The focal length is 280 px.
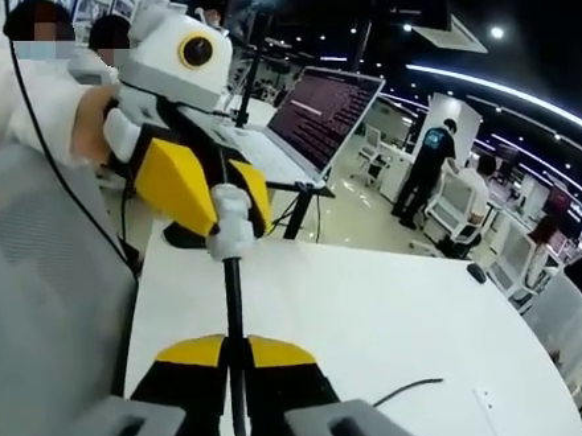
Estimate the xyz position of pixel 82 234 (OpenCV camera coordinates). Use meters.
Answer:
(-0.228, 0.020, 0.246)

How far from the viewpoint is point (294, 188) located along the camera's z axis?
522 mm

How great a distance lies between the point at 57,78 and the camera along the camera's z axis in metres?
0.170

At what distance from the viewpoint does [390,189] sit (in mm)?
4052

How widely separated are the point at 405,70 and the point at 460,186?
144.19 inches

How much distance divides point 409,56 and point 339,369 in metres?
5.482

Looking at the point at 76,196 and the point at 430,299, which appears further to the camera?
the point at 430,299

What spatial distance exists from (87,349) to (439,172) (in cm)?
360.0

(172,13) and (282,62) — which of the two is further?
(282,62)

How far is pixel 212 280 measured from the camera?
1.410 feet

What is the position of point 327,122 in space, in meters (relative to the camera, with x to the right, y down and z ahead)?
(0.083, -0.205, 0.576)

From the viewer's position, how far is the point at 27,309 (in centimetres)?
14.1

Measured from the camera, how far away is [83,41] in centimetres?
176.0

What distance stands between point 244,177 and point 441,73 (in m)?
5.474

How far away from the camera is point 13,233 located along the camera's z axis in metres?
0.141

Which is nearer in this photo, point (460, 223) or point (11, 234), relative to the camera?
point (11, 234)

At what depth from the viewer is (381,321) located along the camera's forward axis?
0.489m

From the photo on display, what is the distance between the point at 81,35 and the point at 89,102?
2.858 m

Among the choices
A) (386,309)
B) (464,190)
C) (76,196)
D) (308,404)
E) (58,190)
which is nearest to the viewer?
(308,404)

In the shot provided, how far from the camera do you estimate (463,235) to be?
92.54 inches

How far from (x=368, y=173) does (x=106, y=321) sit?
4545 millimetres

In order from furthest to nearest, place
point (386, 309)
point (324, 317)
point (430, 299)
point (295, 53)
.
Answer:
point (295, 53) → point (430, 299) → point (386, 309) → point (324, 317)

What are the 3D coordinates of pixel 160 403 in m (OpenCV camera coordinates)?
(-0.033, 0.051, 0.057)
